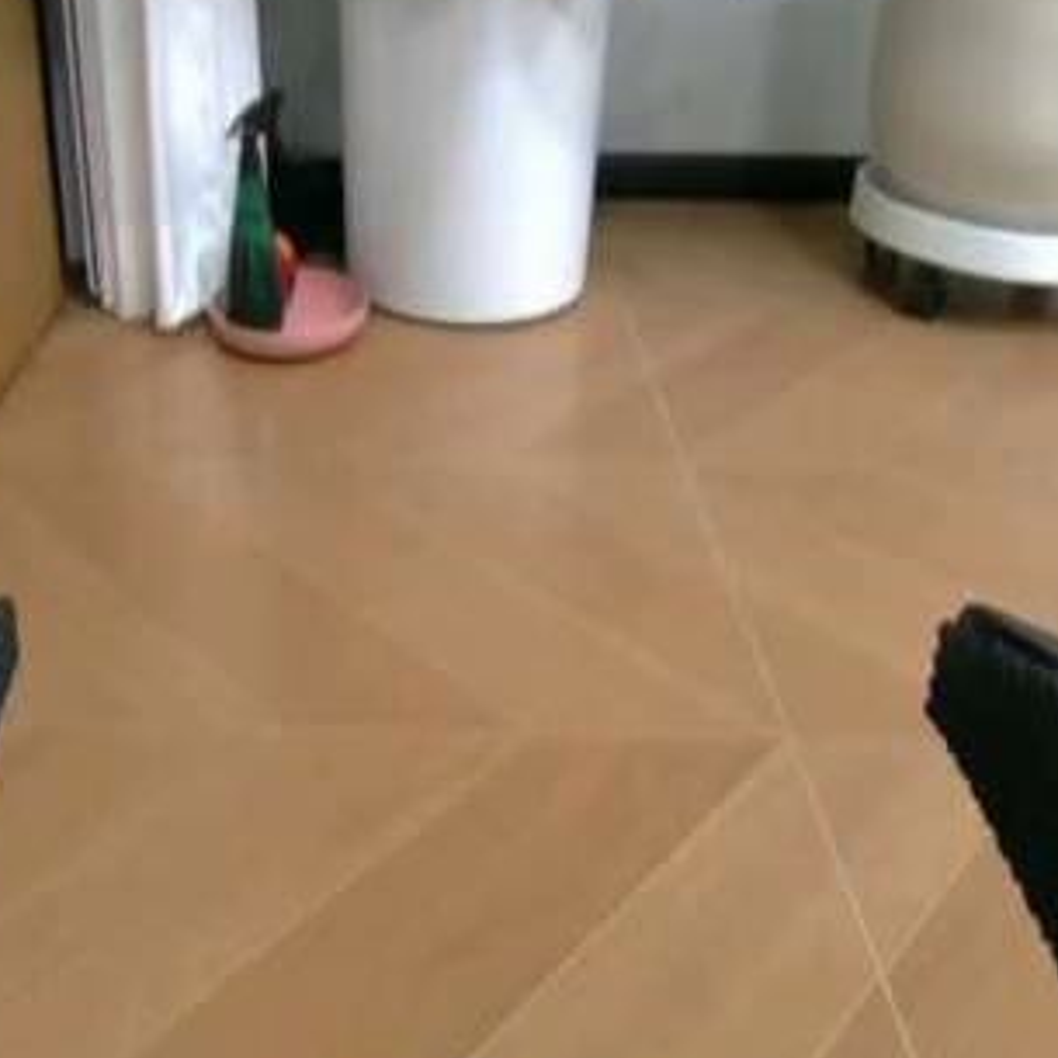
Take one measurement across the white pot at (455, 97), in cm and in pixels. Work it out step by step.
Real size ≈ 32.4 cm
Edge pixels: (345, 97), (598, 97)
Size in pixels = 598 - 345 = 253 px
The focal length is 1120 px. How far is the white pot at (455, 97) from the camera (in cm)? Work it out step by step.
Depth = focal length × real size / size in pixels = 1120 × 32.4 / 253 = 143.4 cm
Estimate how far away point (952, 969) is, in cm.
71.1
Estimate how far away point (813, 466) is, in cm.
120.1
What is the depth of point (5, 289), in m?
1.307
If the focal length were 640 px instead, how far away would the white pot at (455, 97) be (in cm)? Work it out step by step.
Depth = focal length × real size / size in pixels = 640 × 32.4 / 253 = 82.0 cm
